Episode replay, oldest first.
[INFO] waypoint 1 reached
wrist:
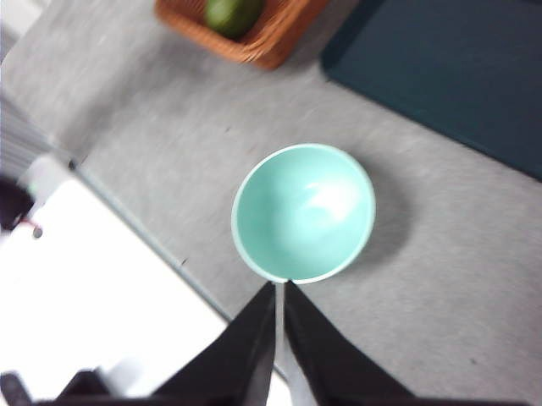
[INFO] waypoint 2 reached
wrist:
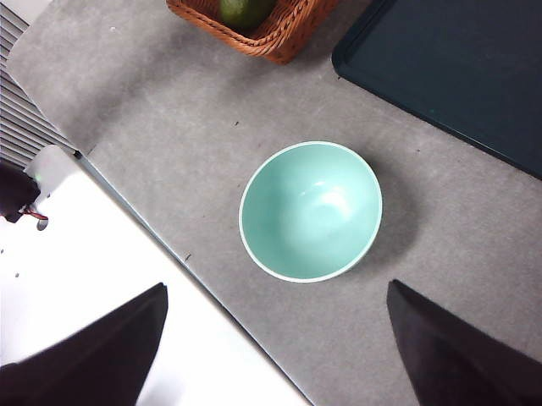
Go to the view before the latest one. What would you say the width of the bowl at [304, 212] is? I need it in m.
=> About 0.120 m, judging by the image.
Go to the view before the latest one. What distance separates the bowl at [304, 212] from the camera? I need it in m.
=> I'd say 0.364 m.
